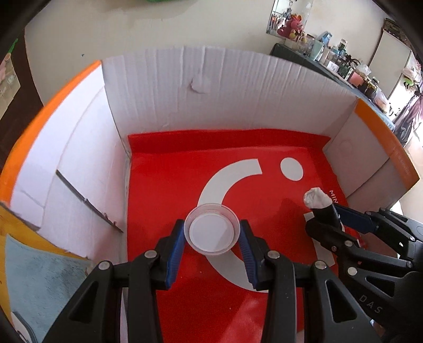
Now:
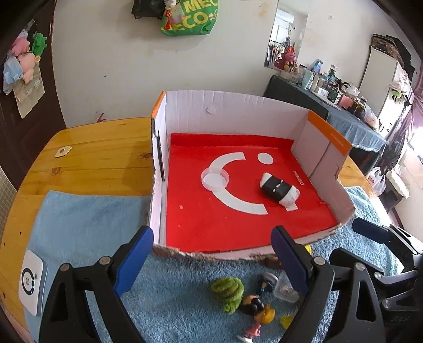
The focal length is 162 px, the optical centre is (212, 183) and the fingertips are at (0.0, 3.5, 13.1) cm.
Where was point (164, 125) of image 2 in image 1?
[109, 123]
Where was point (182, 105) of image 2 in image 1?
[138, 82]
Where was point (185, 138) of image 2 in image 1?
[154, 141]
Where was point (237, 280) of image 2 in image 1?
out of view
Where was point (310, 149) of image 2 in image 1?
[354, 158]
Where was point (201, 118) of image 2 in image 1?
[181, 102]
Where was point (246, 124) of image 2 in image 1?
[264, 111]
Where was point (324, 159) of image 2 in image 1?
[375, 180]
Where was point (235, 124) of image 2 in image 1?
[246, 111]
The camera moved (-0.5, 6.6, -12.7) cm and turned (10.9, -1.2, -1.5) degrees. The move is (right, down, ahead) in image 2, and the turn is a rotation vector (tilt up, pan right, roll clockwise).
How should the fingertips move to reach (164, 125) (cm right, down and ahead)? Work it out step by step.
Match in image 1: (109, 123)
Lens distortion: too large to triangulate
Depth ≈ 24.6 cm
Right of the camera ≈ -7.7 cm
Down from the camera ≈ -9.4 cm
Offset = (right, down, depth) − fingertips = (-7.7, -9.4, 24.6) − (0.0, 3.5, 13.1) = (-7.7, -12.9, 11.5) cm
Between the fingers? no
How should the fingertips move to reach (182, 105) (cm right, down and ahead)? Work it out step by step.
Match in image 1: (138, 82)
Lens distortion: too large to triangulate
Depth ≈ 24.0 cm
Right of the camera ≈ -4.8 cm
Down from the camera ≈ -12.6 cm
Offset = (right, down, depth) − fingertips = (-4.8, -12.6, 24.0) − (0.0, 3.5, 13.1) = (-4.8, -16.1, 10.9) cm
Between the fingers? no
